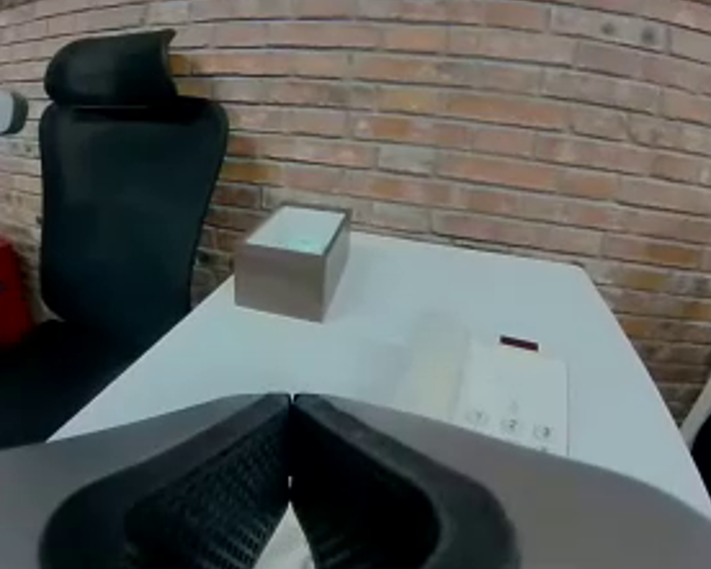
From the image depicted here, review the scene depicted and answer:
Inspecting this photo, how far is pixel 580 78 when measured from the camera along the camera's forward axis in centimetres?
63.3

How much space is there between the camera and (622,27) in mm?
574

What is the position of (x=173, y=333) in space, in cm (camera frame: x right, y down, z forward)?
(-22.7, 6.8, 46.5)

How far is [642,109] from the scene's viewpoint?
25.09 inches

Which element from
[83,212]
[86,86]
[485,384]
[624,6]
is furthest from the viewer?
[83,212]

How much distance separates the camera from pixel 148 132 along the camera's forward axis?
694 millimetres

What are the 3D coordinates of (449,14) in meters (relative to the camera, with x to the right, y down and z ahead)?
(0.192, -0.491, 0.616)

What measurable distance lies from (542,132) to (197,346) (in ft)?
2.31

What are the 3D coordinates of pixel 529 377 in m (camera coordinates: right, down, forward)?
(0.166, 0.091, 0.371)

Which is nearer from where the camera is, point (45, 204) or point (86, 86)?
point (86, 86)

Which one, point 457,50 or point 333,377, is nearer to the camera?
point 333,377

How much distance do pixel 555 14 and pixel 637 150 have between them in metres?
0.31

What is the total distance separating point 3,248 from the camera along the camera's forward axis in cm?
98.4

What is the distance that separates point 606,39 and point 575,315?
1.660ft

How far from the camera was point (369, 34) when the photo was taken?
65.2 cm

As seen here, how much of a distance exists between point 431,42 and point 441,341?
1.855ft

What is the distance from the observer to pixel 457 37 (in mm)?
635

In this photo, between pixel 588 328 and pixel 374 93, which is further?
pixel 374 93

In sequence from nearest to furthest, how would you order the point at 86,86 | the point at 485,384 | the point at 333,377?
the point at 485,384 < the point at 333,377 < the point at 86,86

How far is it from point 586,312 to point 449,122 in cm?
41.7

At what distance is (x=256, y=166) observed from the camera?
809 millimetres

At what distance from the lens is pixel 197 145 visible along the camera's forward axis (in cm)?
69.1

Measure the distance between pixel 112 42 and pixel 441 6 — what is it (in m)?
0.68
